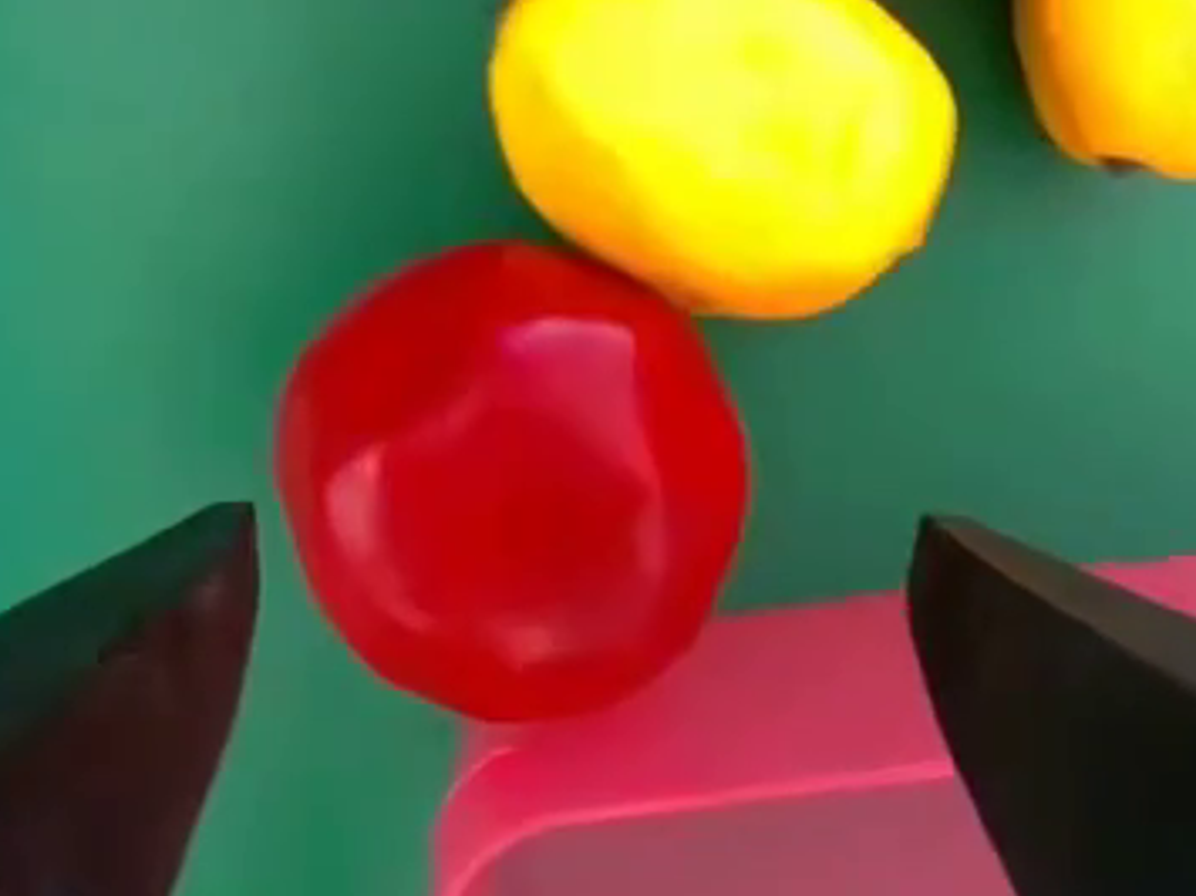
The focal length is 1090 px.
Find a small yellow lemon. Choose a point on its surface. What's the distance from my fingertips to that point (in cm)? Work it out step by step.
Where the fingertips would meet: pixel (579, 556), depth: about 11.0 cm
Small yellow lemon: pixel (719, 96), depth: about 14.1 cm
Forward = object depth - fingertip depth = 14.1 - 11.0 = 3.1 cm
Right of the fingertips: about 2.1 cm
Down from the fingertips: about -5.4 cm
Distance = sqrt(forward^2 + right^2 + down^2) = sqrt(3.1^2 + 2.1^2 + (-5.4)^2) = 6.6 cm
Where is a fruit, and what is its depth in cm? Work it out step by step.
Location: (510, 442)
Opposite edges: (422, 265), (609, 701)
Size in pixels = sqrt((609 - 422)^2 + (701 - 265)^2) = 474 px
Actual size: about 6.3 cm
Distance from the camera = focal length * actual size / size in pixels = 1090 * 6.3 / 474 = 14.5 cm
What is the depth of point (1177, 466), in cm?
20.8
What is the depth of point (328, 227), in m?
0.186
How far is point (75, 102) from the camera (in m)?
0.179
